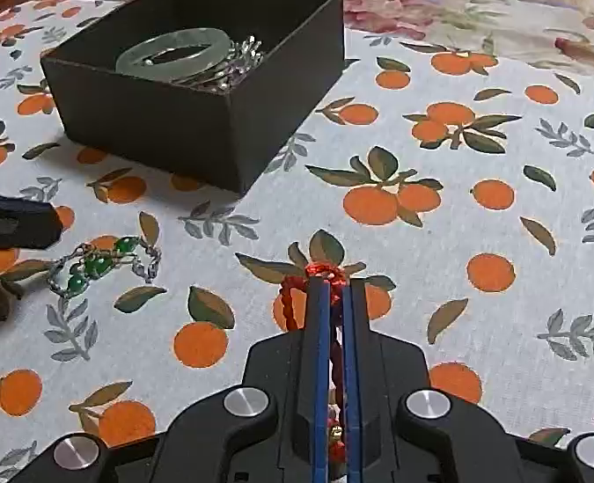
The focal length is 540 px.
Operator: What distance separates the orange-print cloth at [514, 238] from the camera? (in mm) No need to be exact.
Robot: 225
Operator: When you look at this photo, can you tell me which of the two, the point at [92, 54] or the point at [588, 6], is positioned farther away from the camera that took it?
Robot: point at [588, 6]
